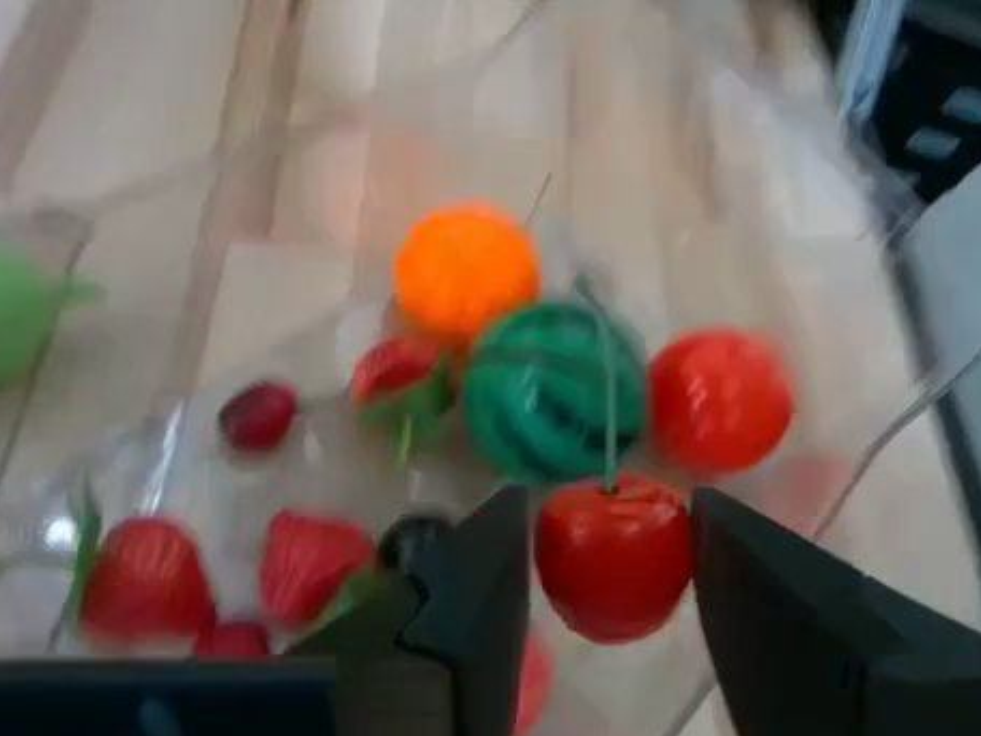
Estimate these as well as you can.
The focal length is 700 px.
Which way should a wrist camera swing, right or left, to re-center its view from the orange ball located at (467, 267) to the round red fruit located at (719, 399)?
right
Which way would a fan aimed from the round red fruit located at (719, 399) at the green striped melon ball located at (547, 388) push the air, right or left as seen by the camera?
left
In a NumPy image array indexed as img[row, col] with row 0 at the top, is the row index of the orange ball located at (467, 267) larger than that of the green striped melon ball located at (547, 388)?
no
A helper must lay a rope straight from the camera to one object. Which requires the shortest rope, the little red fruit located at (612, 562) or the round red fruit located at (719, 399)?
the little red fruit
